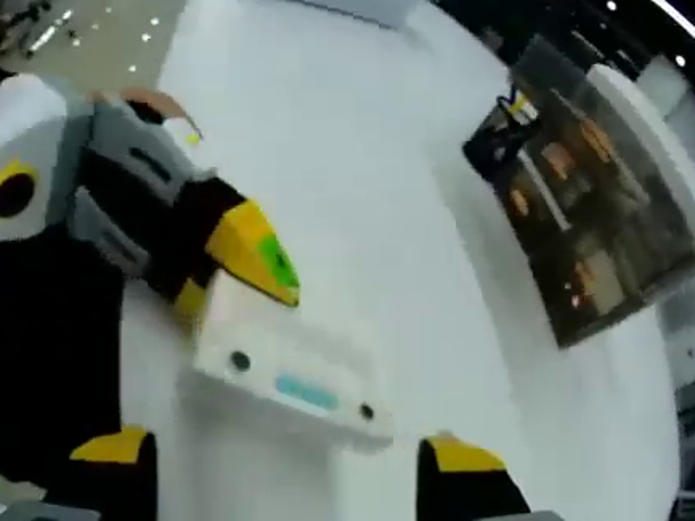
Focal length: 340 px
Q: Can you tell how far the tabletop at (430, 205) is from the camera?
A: The tabletop at (430, 205) sits about 13.7 inches away.
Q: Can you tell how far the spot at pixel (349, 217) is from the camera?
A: The spot at pixel (349, 217) sits about 11.4 inches away.
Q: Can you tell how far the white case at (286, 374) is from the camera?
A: The white case at (286, 374) sits about 5.1 inches away.
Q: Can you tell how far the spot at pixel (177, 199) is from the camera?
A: The spot at pixel (177, 199) sits about 5.4 inches away.
